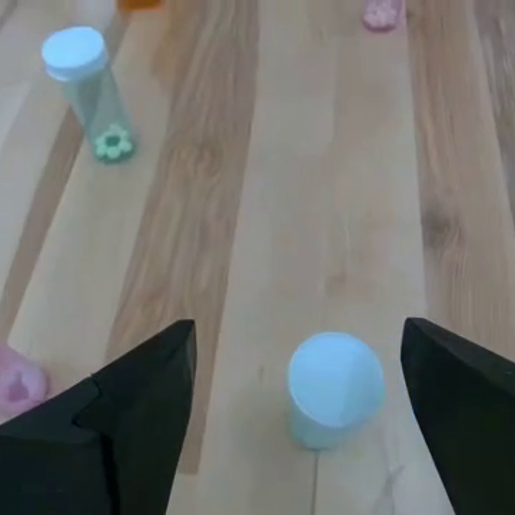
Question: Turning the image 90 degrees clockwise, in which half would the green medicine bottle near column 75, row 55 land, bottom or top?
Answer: Top

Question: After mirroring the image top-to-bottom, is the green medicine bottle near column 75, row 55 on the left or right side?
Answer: Left

